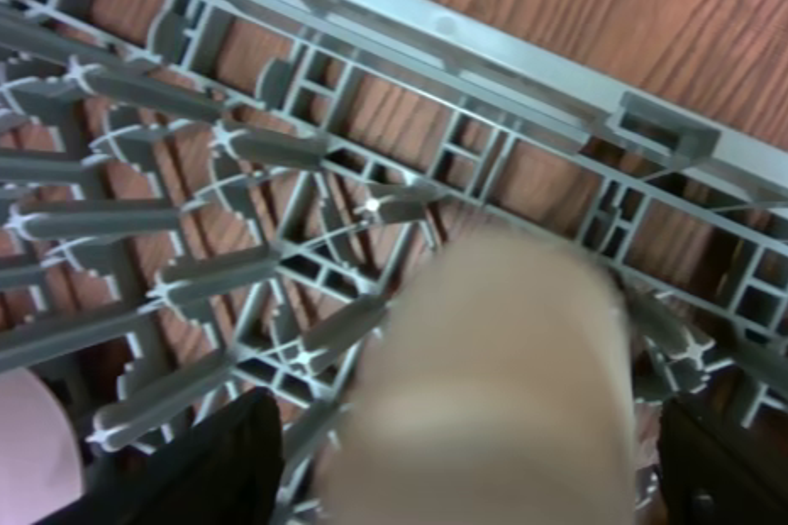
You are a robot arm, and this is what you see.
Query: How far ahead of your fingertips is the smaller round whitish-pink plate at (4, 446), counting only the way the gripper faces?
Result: around 8 centimetres
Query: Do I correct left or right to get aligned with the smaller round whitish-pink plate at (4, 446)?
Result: left
